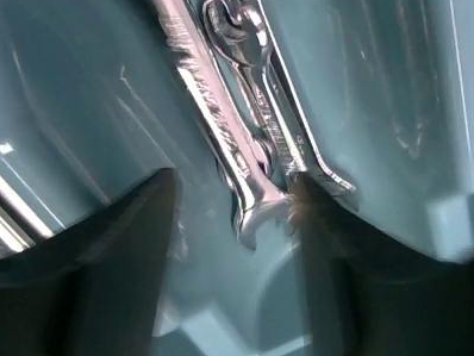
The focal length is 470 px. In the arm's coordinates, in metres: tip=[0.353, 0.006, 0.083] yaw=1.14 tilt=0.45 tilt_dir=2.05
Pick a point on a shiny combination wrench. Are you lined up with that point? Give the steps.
Shiny combination wrench: pixel (197, 61)
Spot straight below the gripper: (204, 110)
Gap right in the image: about -0.002 m
Gap up in the image: about 0.022 m
Image right, in the arm's axes = (cos(yaw), sin(yaw)) = (cos(1.14), sin(1.14)) = (0.418, 0.909)
Image up, in the arm's axes = (-sin(yaw), cos(yaw)) = (-0.909, 0.418)
Move = gap right * image right + gap up * image up = -0.002 * (0.418, 0.909) + 0.022 * (-0.909, 0.418) = (-0.021, 0.007) m
Target = tip + move = (0.353, 0.006) + (-0.021, 0.007) = (0.332, 0.013) m
Length of the move = sqrt((-0.021)^2 + 0.007^2) = 0.022 m
Lined up (within 0.02 m)? 0.022 >= 0.02, so no
